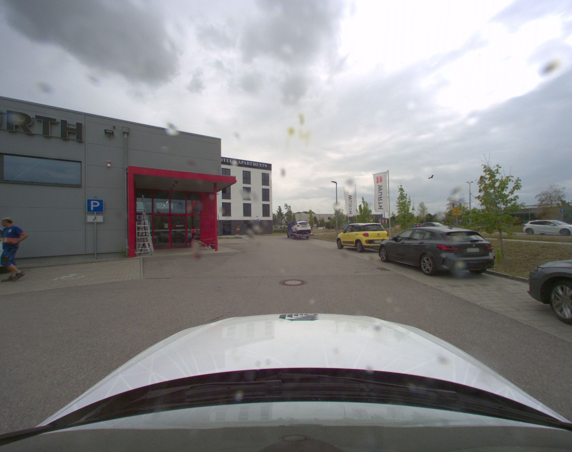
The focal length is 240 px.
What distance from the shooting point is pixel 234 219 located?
45.6 m

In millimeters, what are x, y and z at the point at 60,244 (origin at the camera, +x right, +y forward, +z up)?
(-9842, 10853, -782)

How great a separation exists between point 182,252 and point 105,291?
7.72 meters

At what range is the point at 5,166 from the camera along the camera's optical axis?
10.1 meters

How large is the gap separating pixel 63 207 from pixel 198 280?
8.77 meters

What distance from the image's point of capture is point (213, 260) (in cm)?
1028

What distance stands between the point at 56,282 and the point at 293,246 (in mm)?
12522

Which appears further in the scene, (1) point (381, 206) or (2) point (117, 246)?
(1) point (381, 206)

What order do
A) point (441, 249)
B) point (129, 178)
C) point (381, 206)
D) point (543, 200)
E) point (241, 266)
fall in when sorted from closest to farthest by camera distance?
point (441, 249), point (241, 266), point (129, 178), point (381, 206), point (543, 200)

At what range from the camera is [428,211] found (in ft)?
181

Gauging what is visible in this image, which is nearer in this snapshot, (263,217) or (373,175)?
(373,175)

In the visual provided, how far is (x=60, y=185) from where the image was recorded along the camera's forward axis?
35.7ft

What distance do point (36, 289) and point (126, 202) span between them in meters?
6.58

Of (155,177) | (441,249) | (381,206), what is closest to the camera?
(441,249)

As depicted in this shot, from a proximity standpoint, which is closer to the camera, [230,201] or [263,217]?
[230,201]

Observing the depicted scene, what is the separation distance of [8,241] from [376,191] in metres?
23.9

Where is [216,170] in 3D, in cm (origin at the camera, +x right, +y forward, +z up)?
(-412, 1443, 330)

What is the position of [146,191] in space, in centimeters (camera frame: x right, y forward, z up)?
(-952, 1670, 236)

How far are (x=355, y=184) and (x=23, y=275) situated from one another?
28.0m

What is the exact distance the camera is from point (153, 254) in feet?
41.8

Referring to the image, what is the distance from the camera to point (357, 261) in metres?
9.55

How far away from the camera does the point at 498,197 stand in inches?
424

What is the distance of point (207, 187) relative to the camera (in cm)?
1583
